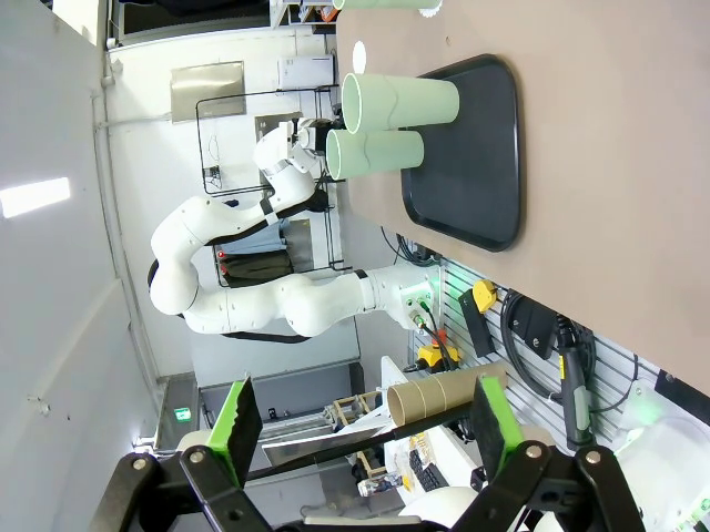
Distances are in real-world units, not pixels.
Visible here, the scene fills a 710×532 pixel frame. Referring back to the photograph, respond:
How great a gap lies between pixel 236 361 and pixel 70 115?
10.502 ft

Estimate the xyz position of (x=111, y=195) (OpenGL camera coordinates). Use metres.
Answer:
(-2.597, 0.878, -3.650)

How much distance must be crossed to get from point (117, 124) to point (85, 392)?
9.313 ft

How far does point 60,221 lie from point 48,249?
36.8 centimetres

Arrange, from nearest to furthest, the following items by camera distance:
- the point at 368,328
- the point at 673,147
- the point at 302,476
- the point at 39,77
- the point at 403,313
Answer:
the point at 673,147 → the point at 403,313 → the point at 39,77 → the point at 302,476 → the point at 368,328

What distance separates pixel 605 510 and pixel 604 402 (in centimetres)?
57.6

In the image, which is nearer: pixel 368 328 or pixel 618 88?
pixel 618 88

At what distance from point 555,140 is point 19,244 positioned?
9.315ft

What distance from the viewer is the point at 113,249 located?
379.5 cm

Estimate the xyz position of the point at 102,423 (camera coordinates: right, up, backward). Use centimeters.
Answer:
(-212.5, -121.4, -273.9)

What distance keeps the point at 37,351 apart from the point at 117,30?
376.0cm

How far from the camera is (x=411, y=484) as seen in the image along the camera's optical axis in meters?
1.233

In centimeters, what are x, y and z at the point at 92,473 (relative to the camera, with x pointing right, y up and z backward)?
(-198.2, -146.4, -229.8)

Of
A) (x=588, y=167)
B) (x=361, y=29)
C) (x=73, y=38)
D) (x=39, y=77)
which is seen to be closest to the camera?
(x=588, y=167)

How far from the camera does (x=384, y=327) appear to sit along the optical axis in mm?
3830

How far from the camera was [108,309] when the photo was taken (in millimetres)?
3396

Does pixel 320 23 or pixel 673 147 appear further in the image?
pixel 320 23

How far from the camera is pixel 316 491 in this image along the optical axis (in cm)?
370.7

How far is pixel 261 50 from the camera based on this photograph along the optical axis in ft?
12.535

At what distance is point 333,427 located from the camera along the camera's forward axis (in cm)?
352.0

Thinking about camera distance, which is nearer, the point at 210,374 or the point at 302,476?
the point at 302,476

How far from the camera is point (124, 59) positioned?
3.472m

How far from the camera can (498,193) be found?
0.502 metres
